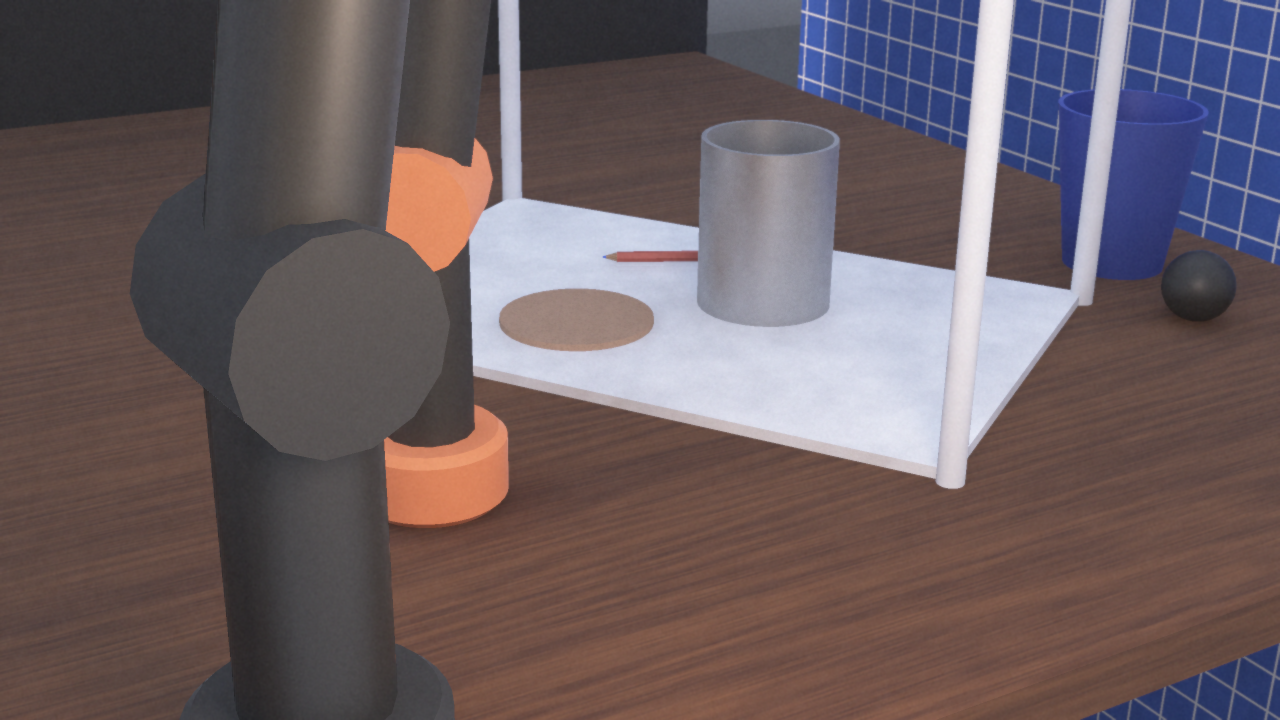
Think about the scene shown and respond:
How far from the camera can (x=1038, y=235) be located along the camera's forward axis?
1126 millimetres

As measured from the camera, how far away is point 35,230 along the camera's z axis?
110.9 cm

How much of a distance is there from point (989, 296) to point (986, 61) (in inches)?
12.64

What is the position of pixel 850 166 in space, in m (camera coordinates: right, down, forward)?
(0.165, -0.152, 1.278)

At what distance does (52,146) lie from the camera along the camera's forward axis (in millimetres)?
1303

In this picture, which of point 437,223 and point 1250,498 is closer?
point 437,223

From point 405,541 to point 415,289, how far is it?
0.27m

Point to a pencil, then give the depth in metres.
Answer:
[653,256], 1.043 metres

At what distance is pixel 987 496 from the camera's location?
2.517 feet

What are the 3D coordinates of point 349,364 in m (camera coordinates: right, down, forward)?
(-0.084, 0.001, 0.469)

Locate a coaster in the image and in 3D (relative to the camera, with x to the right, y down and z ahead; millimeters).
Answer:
(576,319), at (-37, -23, 942)

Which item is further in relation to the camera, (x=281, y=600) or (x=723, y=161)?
(x=723, y=161)

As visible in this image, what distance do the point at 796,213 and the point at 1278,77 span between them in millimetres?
507

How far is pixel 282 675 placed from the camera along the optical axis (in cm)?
51.4

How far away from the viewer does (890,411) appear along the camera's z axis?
33.04 inches

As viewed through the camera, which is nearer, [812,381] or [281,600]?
[281,600]

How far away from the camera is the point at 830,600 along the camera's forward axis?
2.229 feet

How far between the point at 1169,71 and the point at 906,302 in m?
0.46

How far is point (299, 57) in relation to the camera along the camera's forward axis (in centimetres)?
44.6
